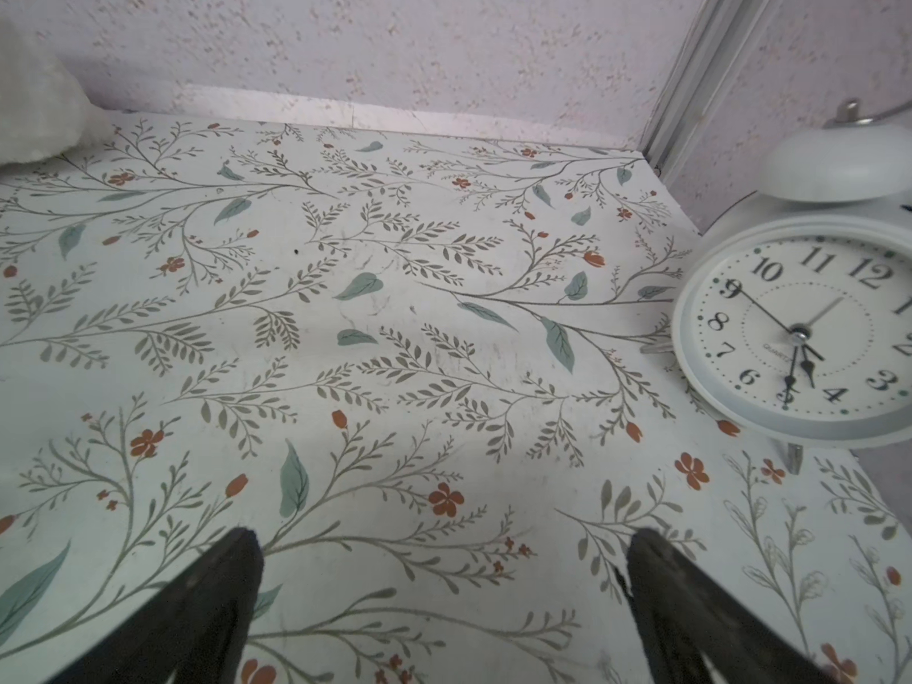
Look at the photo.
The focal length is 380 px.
Query: remaining fingertip advance to the alarm clock at pixel (826, 332)? Tell me briefly.
Result: Around 9.0 centimetres forward.
Query: Relative to my gripper, is the alarm clock at pixel (826, 332) on the left or the right? Tell me briefly.
Result: Right!
